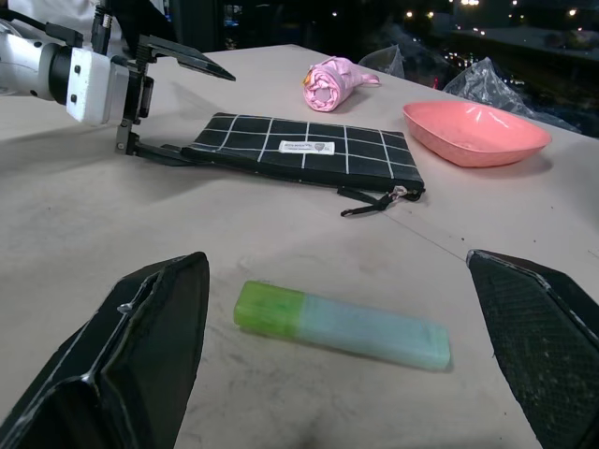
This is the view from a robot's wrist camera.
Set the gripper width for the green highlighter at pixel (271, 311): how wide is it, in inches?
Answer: 1.0 in
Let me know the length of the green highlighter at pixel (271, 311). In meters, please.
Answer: 0.110 m
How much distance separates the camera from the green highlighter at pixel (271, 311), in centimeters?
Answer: 19.1 cm
